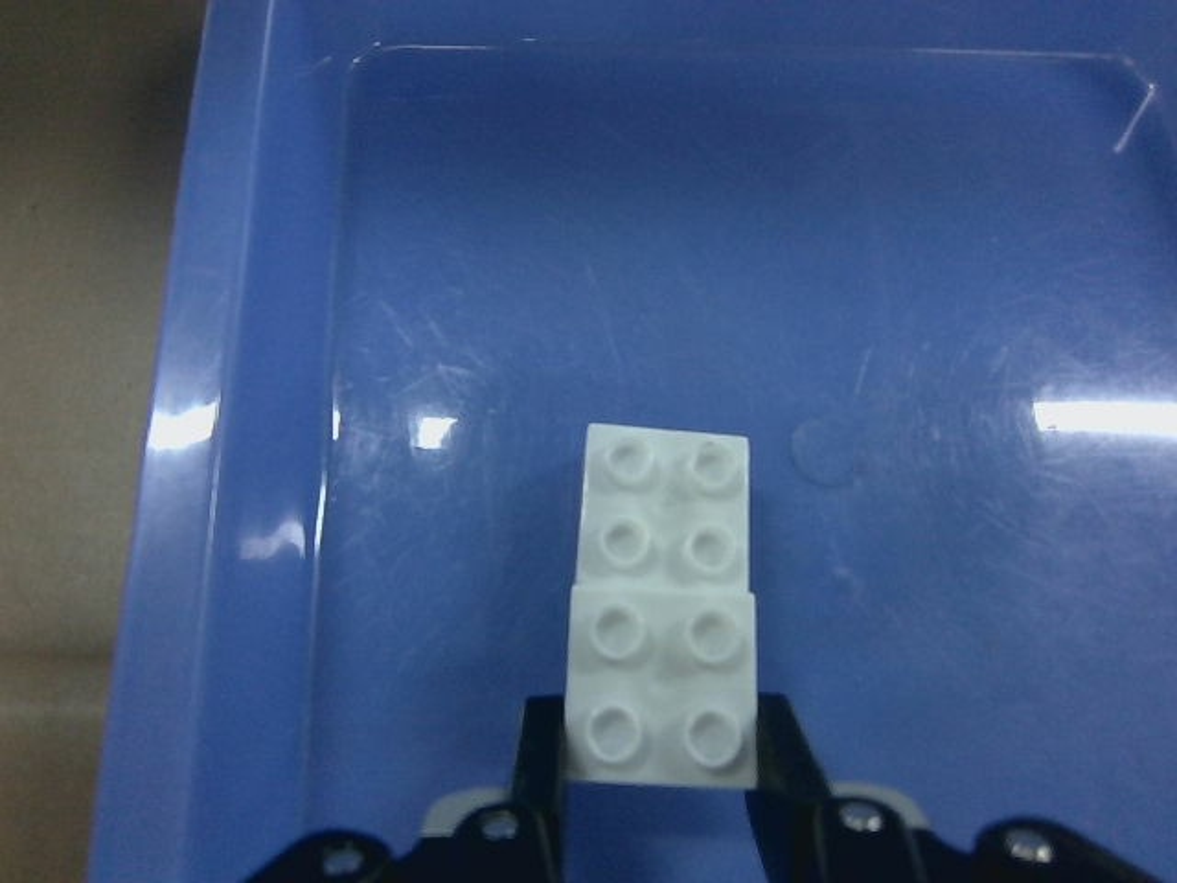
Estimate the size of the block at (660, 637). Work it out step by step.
Physical span ≈ 6.2 cm
Opposite edges: (660, 431), (660, 784)
Span in the image = 784 − 431 = 353 px
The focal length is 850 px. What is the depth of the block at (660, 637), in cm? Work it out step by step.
Depth = focal length × physical span / span in the image = 850 × 6.2 / 353 = 14.9 cm
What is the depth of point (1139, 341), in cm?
20.4
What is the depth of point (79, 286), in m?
0.19
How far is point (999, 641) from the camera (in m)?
0.18
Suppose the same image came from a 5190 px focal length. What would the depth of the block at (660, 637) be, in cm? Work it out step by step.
Depth = focal length × physical span / span in the image = 5190 × 6.2 / 353 = 91.2 cm
